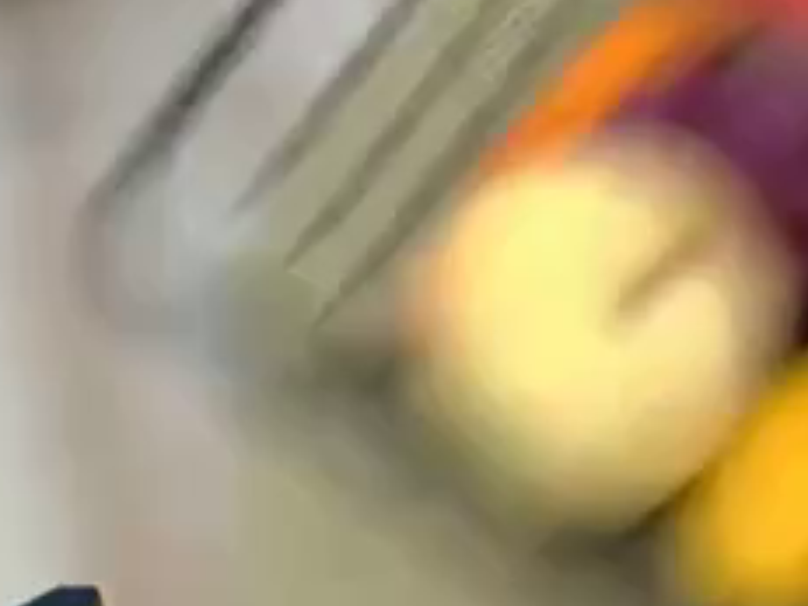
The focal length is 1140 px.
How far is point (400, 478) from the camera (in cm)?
32.7
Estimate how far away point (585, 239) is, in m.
0.242
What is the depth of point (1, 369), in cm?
36.3
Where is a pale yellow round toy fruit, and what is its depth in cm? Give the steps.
Location: (610, 303)
Endpoints: (487, 183), (712, 456)
Span in pixels = sqrt((712 - 487)**2 + (456 - 183)**2) = 354 px
Actual span ~ 7.7 cm
Distance from the camera = focal length * actual span / span in pixels = 1140 * 7.7 / 354 = 24.8 cm
